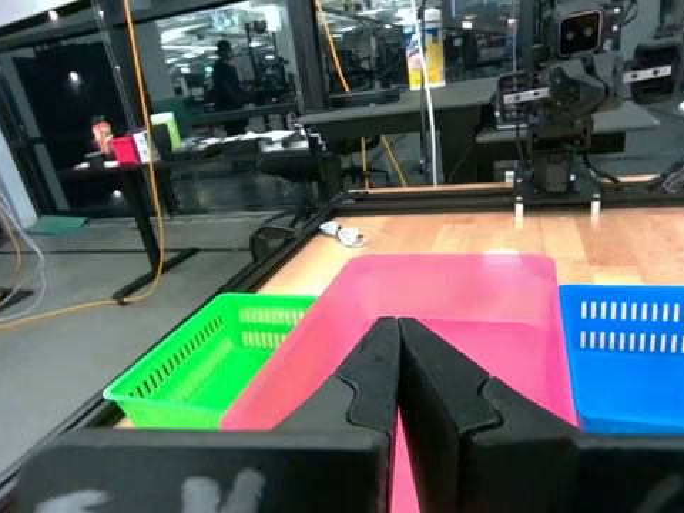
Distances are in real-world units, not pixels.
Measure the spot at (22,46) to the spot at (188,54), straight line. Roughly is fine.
about 137 cm
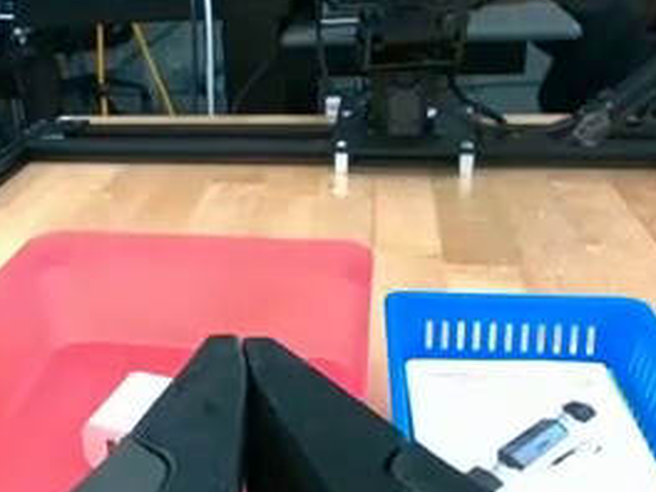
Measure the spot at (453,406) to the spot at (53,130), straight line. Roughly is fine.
about 61 cm
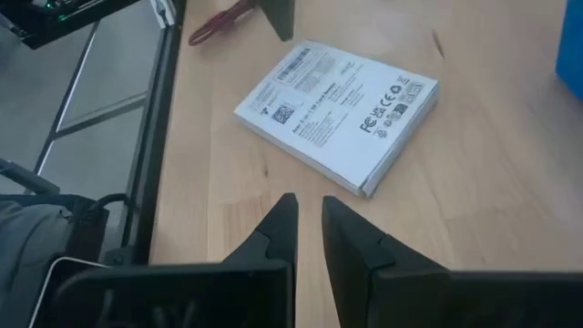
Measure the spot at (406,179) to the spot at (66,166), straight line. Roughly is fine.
about 163 cm
